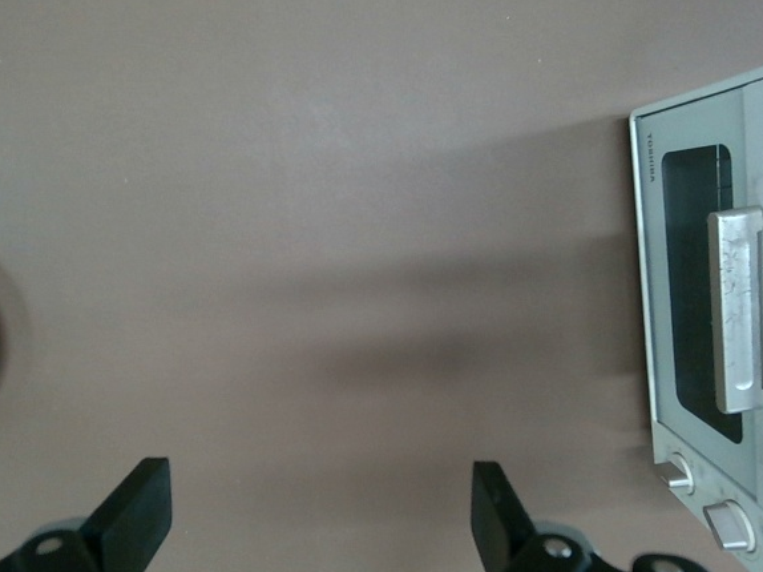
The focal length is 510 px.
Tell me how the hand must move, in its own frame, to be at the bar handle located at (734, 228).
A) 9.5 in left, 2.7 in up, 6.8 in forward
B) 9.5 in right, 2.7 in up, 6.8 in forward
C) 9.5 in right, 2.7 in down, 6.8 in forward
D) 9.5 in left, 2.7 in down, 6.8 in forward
B

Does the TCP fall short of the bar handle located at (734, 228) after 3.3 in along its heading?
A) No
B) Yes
B

